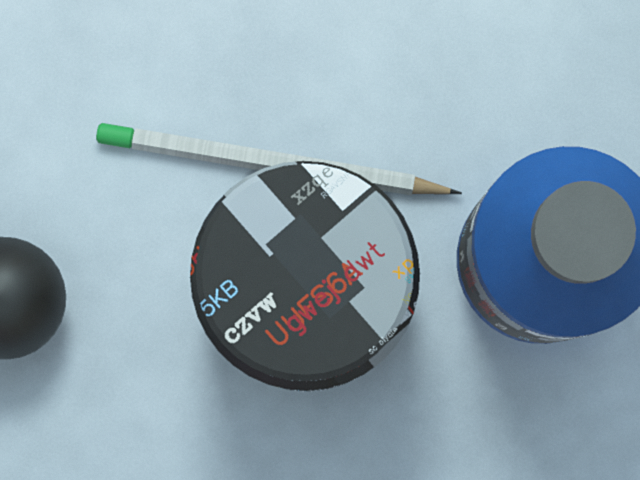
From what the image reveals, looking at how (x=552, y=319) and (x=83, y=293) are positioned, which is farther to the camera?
(x=83, y=293)

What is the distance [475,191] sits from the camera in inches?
30.42

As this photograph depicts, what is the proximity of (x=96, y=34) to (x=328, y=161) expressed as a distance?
0.315 feet

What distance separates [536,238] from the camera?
0.639 m

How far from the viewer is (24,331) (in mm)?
732

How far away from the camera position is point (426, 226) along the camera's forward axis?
0.772 meters

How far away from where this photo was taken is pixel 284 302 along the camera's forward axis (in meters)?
0.671

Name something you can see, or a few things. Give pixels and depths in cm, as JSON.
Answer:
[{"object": "bottle", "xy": [554, 247], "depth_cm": 63.9}, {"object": "pencil", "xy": [252, 157], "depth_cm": 76.6}]

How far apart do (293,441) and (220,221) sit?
0.123 meters

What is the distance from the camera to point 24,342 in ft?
2.413

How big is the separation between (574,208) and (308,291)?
0.089 meters

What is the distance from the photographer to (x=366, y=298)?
2.201 ft

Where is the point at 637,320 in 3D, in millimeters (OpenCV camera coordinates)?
(114, 29, 769)

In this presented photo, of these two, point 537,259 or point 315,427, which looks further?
point 315,427

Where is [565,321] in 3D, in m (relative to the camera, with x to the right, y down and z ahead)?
(0.077, 0.025, 0.671)

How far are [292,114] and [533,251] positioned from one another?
14.9 cm

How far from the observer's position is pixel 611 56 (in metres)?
0.776
